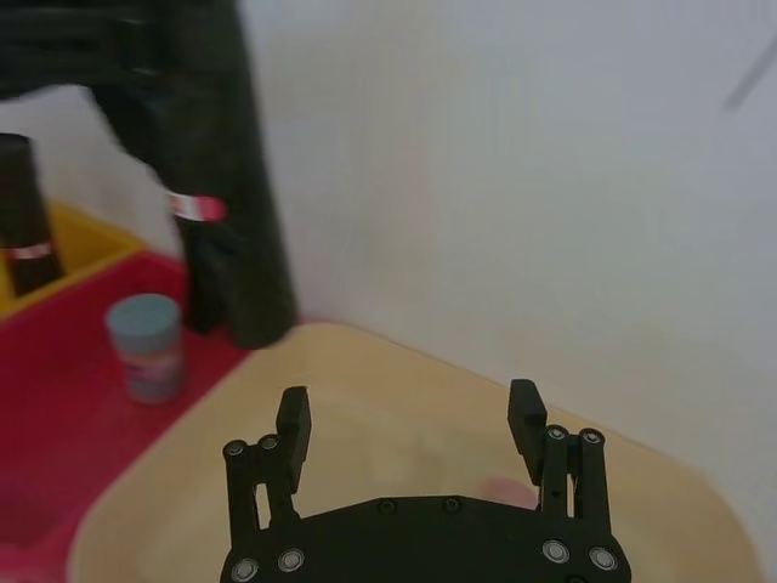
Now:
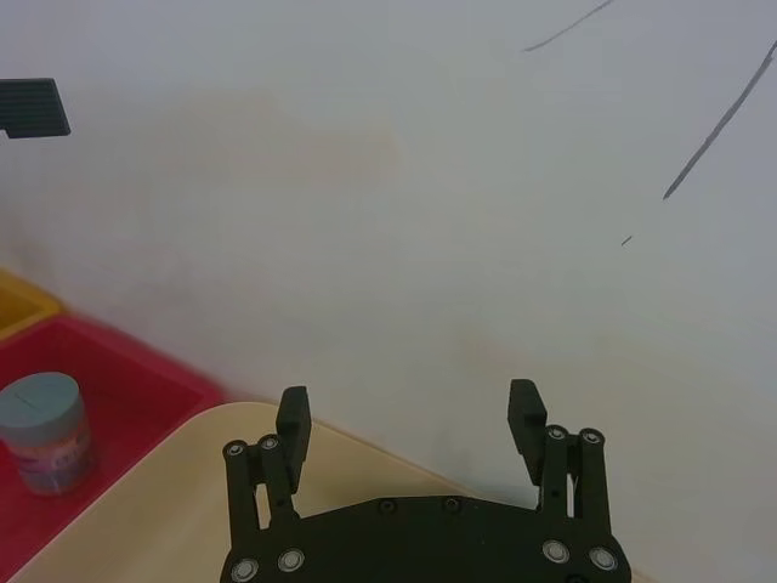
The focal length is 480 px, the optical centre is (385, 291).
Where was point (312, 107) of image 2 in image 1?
[407, 39]
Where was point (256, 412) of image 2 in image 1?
[329, 336]
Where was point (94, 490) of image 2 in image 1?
[186, 402]
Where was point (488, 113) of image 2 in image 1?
[571, 38]
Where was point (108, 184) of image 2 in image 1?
hidden
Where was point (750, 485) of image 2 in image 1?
out of view
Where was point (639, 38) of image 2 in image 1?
out of view
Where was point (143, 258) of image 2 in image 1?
hidden
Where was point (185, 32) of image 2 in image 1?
out of view
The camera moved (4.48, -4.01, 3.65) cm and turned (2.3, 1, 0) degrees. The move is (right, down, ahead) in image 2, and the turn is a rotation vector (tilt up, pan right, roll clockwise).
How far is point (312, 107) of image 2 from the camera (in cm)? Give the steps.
Same point in image 1: (407, 39)
Lens distortion: small
Without the rotation = (407, 39) rotated by (-2.3, -1, 0) degrees = (398, 63)
Shift in x = 398 - 312 = 86 px
Pixels from centre = 398 - 385 = 13 px
Depth = (focal length * move right - pixels from centre * move ahead) / shift = (480 * 4.48 - 13 * 3.65) / 86 = (2150.4 - 47.45) / 86 = 2102.95 / 86 = 24.5 cm
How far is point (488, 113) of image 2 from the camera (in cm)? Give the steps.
Same point in image 1: (571, 38)
Lens distortion: small
Without the rotation = (571, 38) rotated by (-2.3, -1, 0) degrees = (558, 64)
Shift in x = 558 - 488 = 70 px
Pixels from centre = 558 - 385 = 173 px
Depth = (focal length * move right - pixels from centre * move ahead) / shift = (480 * 4.48 - 173 * 3.65) / 70 = (2150.4 - 631.45) / 70 = 1518.95 / 70 = 21.7 cm
